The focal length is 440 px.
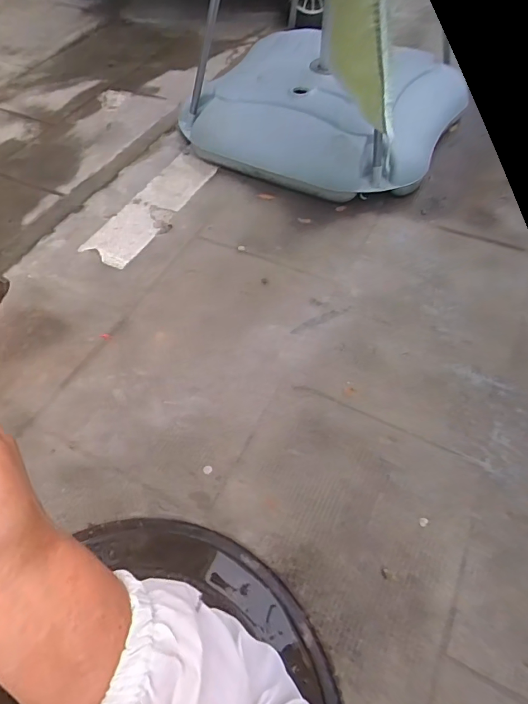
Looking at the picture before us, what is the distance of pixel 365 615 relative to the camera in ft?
2.137

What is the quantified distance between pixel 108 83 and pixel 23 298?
112.2 cm

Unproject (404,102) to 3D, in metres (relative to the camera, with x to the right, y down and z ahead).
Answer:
(0.421, -0.747, 1.310)

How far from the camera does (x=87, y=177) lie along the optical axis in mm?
1316

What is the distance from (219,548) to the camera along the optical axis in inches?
27.65

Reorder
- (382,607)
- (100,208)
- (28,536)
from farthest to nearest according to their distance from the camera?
(100,208)
(382,607)
(28,536)

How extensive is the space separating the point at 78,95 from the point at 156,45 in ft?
1.661

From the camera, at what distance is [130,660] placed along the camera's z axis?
23.3 centimetres

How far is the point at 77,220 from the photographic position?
1190 mm

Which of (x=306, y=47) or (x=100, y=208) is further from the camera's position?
(x=306, y=47)

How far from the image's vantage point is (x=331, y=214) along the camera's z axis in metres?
1.174

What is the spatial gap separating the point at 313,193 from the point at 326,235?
0.162 meters

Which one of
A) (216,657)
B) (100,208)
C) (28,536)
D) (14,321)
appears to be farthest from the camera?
(100,208)

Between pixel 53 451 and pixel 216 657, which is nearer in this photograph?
pixel 216 657

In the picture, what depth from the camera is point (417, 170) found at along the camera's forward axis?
3.832 feet

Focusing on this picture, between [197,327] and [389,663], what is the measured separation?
2.255 feet

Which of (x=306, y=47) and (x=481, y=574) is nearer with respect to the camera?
(x=481, y=574)

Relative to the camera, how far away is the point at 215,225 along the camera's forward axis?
3.835 feet

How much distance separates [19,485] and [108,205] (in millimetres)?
1169

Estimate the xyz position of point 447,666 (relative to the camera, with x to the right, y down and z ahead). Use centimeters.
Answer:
(26.1, 44.9, 62.3)

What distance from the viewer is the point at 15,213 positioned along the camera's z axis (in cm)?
122.9

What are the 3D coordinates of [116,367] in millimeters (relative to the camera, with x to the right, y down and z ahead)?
(-308, 32, 912)

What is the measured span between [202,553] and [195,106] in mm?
1219
